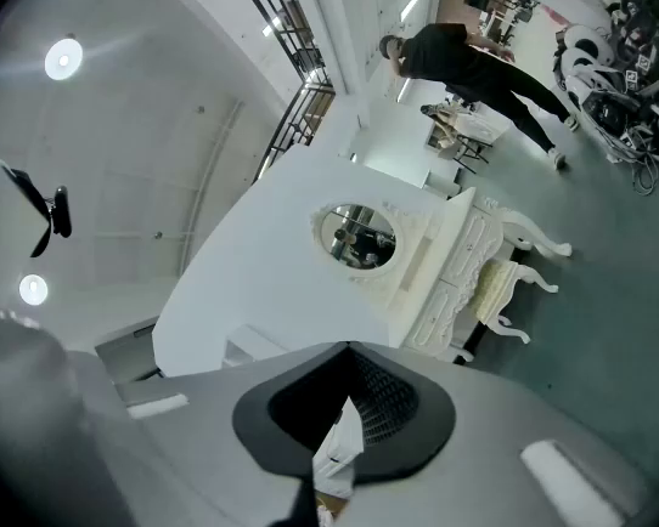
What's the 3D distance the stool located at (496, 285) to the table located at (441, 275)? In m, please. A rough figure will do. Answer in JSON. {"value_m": 0.3}
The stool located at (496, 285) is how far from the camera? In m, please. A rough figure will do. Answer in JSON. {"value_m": 0.7}
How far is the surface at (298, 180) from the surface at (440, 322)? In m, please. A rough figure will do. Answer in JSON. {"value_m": 1.4}
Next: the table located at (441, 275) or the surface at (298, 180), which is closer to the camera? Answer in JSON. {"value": "table located at (441, 275)"}
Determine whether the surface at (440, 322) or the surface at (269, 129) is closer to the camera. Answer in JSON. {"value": "surface at (440, 322)"}
